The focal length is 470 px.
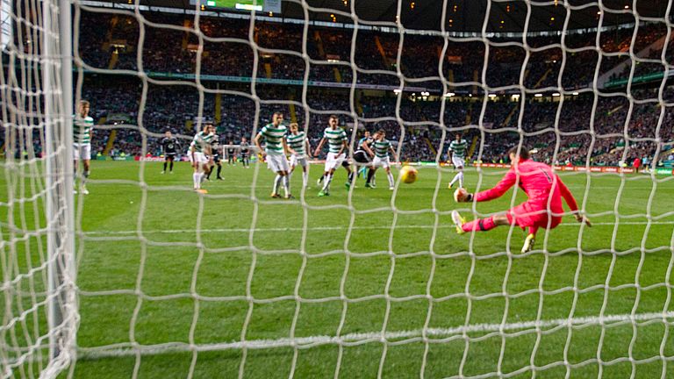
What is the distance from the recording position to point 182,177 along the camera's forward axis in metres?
15.6

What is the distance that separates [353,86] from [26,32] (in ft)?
6.12

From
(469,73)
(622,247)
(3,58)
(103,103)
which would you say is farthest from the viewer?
(469,73)

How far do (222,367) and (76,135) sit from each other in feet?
27.1

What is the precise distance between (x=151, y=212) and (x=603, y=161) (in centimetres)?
2696

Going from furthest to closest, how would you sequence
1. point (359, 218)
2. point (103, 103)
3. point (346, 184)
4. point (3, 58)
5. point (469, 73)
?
point (469, 73) → point (103, 103) → point (346, 184) → point (359, 218) → point (3, 58)

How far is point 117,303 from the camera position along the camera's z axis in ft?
11.1

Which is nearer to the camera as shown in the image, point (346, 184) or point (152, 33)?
point (346, 184)

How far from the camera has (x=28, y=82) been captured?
2.80 m

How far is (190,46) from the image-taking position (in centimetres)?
3534

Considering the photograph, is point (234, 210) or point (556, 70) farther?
point (556, 70)

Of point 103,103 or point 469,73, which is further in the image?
point 469,73

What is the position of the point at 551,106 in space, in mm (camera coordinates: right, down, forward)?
(15452, -5972, 34125)

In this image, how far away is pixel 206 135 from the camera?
12.0 metres

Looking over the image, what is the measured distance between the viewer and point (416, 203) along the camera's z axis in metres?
9.53

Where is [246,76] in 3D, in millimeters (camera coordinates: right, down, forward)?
(-6703, -8322, 34969)

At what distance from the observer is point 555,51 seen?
37.0m

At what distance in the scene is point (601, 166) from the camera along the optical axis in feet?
86.6

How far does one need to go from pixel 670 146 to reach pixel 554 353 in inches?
1045

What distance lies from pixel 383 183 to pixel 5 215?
9705 millimetres

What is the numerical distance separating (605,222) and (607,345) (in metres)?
5.02

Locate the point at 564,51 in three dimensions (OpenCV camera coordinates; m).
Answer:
(1.30, -0.79, 2.71)

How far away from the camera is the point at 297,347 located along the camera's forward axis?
2.55 m
